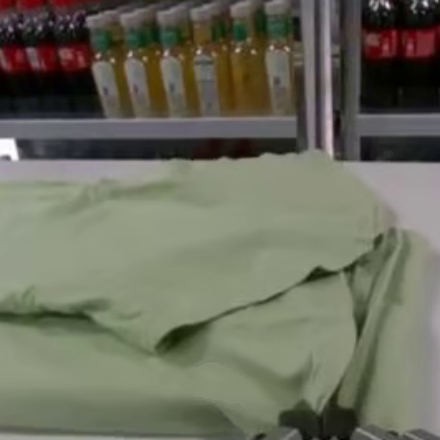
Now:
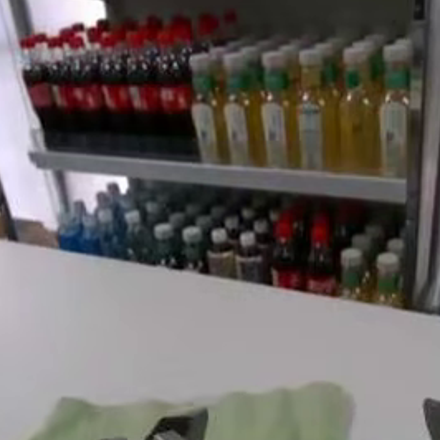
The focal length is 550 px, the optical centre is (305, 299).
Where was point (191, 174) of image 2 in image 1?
[95, 129]
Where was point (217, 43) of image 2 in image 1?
[106, 8]
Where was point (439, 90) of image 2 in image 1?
[315, 32]
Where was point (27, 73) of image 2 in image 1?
out of view
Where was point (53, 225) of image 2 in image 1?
out of view
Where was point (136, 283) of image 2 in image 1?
[104, 169]
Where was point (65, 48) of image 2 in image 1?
out of view
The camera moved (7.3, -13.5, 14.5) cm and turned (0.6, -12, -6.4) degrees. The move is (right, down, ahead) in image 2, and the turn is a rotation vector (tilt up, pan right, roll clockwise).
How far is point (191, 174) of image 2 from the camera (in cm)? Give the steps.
Same point in image 1: (95, 129)
Lens distortion: small
Without the rotation = (95, 129) rotated by (-0.6, 12, 6.4) degrees = (238, 129)
Disparity in x = 238 − 191 = 47 px
Pixels from centre = 238 − 305 = -67 px
Depth = (focal length × move right − pixels from centre × move ahead) ÷ disparity = (550 × 7.3 − (-67) × 14.5) ÷ 47 = (4015 − (-971.5)) ÷ 47 = 4986.5 ÷ 47 = 106.1 cm
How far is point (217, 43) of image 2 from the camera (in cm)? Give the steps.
Same point in image 1: (106, 8)
Lens distortion: small
Without the rotation = (106, 8) rotated by (-0.6, 12, 6.4) degrees = (260, 15)
Disparity in x = 260 − 217 = 43 px
Pixels from centre = 260 − 305 = -45 px
Depth = (focal length × move right − pixels from centre × move ahead) ÷ disparity = (550 × 7.3 − (-45) × 14.5) ÷ 43 = (4015 − (-652.5)) ÷ 43 = 4667.5 ÷ 43 = 108.5 cm
